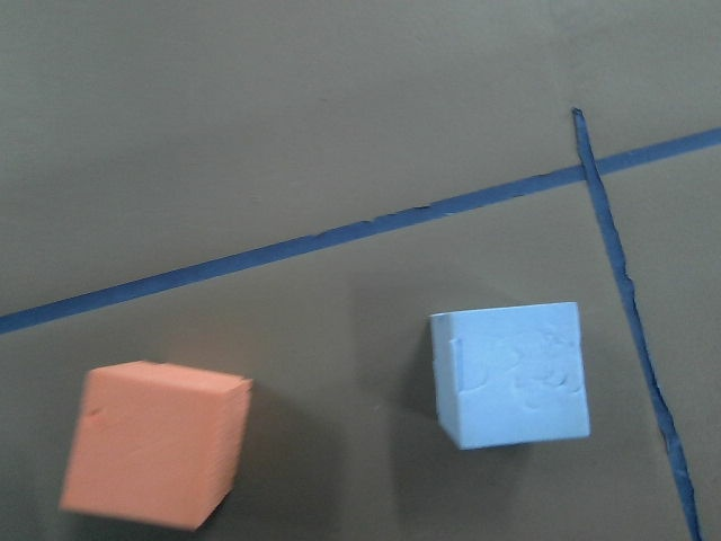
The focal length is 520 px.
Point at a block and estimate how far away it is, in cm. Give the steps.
Pixel: (507, 363)
Endpoints: (502, 308), (516, 444)
Apparent size = √((516 - 502)² + (444 - 308)²) = 137 px
Actual size ≈ 6.1 cm
Distance = focal length × actual size / apparent size = 520 × 6.1 / 137 = 23.2 cm
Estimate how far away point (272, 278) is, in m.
0.298
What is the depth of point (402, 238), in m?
0.302
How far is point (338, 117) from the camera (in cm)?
30.7
